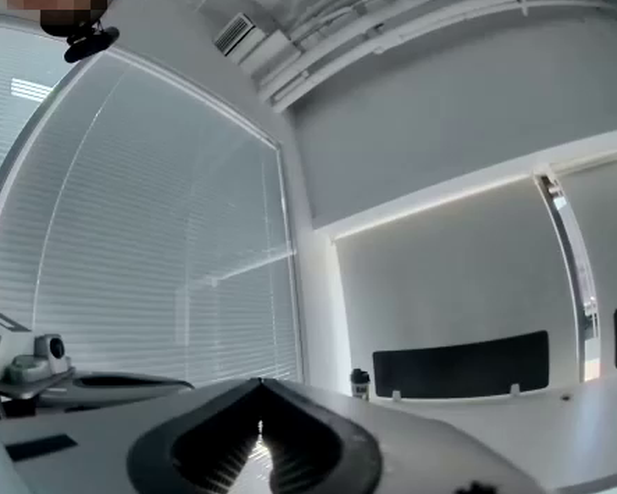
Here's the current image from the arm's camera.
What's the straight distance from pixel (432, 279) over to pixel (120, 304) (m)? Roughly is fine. 1.43 m
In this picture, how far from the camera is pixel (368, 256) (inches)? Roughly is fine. 55 in
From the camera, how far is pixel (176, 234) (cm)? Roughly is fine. 64 cm
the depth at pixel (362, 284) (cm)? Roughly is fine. 136 cm
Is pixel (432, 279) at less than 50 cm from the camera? No
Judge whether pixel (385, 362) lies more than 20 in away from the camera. Yes
